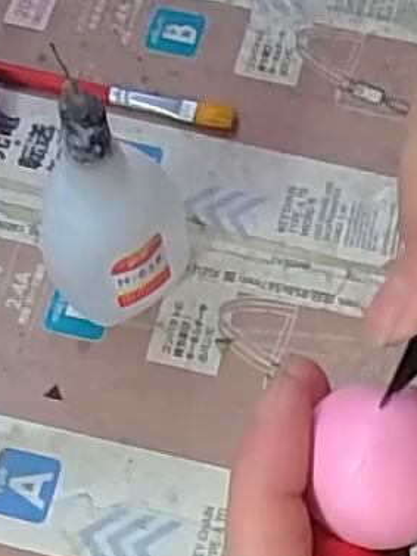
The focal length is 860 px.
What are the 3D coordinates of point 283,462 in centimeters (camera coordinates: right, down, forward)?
(1.2, 3.0, 14.0)

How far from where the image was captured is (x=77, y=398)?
0.894 feet

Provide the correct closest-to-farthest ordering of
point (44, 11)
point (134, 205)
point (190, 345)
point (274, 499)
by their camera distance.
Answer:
point (274, 499), point (134, 205), point (190, 345), point (44, 11)

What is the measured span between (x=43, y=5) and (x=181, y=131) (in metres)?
0.078

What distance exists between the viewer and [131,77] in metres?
0.324

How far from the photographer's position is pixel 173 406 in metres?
0.271

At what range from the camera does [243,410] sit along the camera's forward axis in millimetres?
269

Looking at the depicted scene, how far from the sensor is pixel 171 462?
26.3cm

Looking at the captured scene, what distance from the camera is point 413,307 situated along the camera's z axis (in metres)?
0.143

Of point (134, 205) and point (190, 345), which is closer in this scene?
point (134, 205)

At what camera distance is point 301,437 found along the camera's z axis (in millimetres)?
143

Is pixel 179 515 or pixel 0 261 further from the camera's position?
pixel 0 261

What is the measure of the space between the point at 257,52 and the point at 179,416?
0.142m

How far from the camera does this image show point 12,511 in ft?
0.849

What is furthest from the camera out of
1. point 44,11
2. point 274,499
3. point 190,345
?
point 44,11

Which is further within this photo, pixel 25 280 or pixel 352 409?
pixel 25 280

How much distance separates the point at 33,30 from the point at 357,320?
0.166 meters

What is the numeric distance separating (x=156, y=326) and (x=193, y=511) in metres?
0.061

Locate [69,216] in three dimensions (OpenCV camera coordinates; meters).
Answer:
(-0.037, -0.016, 0.234)

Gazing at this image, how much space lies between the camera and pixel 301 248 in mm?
293

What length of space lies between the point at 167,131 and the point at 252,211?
1.74 inches

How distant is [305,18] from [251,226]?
91 millimetres

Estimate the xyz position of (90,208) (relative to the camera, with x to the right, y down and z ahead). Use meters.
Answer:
(-0.031, -0.018, 0.231)
